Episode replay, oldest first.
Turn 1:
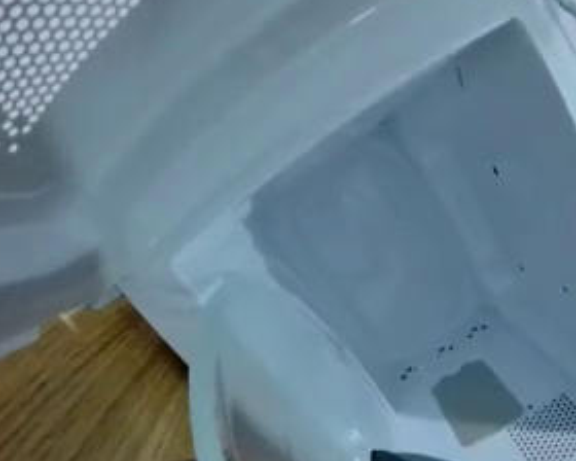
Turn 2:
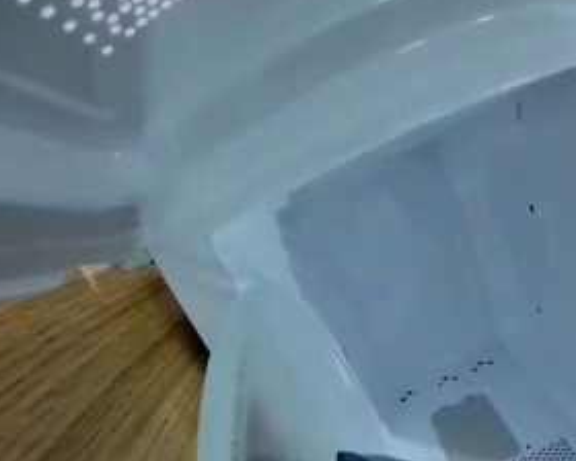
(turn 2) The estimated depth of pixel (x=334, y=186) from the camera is 35 cm.
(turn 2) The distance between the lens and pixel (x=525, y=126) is 17 cm.
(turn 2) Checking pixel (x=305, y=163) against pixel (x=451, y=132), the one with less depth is pixel (x=305, y=163).
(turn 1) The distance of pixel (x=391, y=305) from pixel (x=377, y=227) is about 10 cm.
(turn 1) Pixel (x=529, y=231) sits 22 cm from the camera.
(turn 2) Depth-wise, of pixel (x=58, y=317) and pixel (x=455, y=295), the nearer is pixel (x=58, y=317).
